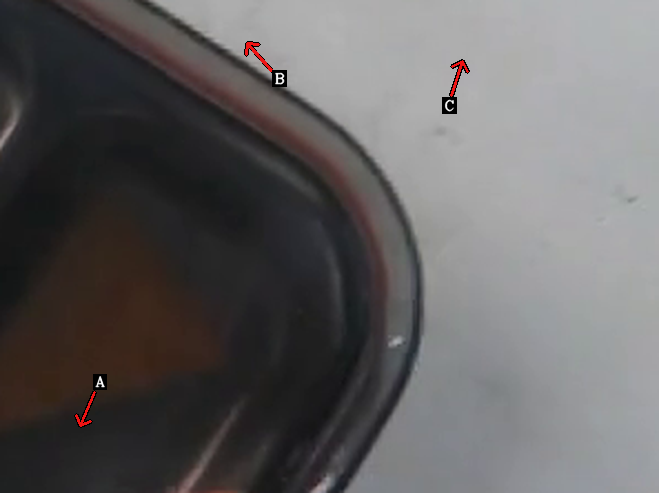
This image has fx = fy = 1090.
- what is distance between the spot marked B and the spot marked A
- The vector from the spot marked B to the spot marked A has a length of 10.3 cm.
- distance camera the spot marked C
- The distance between the lens and the spot marked C is 28.2 cm.
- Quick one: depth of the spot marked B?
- The distance from the camera to the spot marked B is 27.5 cm.
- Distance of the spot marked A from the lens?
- The z-distance from the camera to the spot marked A is 24.7 cm.
